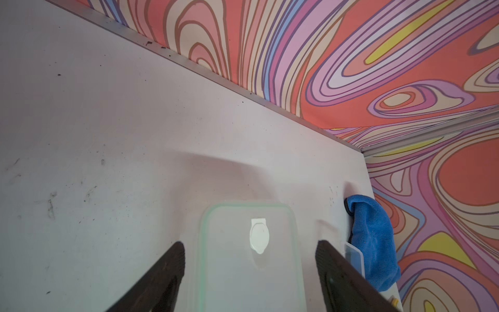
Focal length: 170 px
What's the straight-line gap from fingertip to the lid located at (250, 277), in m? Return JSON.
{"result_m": 0.195}

